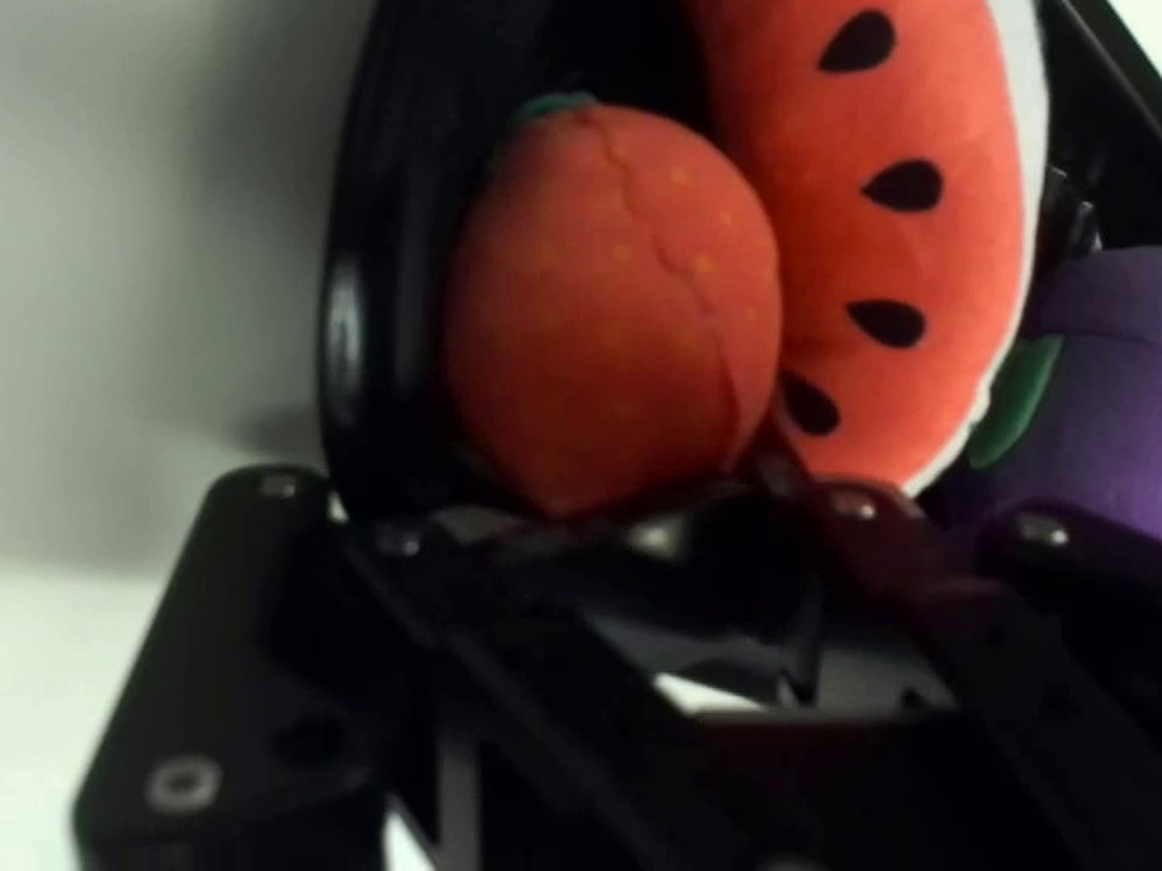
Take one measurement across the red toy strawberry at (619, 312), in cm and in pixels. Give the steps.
Real size ≈ 4.1 cm
Edge pixels: (448, 293), (779, 331)
Size in the image = sqrt((779 - 448)^2 + (331 - 293)^2) = 333 px
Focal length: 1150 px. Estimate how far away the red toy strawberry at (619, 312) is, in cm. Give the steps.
Depth = focal length * real size / size in the image = 1150 * 4.1 / 333 = 14.2 cm
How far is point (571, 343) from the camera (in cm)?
13.3
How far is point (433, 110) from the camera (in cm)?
13.4
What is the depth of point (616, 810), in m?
0.085
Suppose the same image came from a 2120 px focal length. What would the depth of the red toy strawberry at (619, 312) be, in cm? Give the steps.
Depth = focal length * real size / size in the image = 2120 * 4.1 / 333 = 26.1 cm
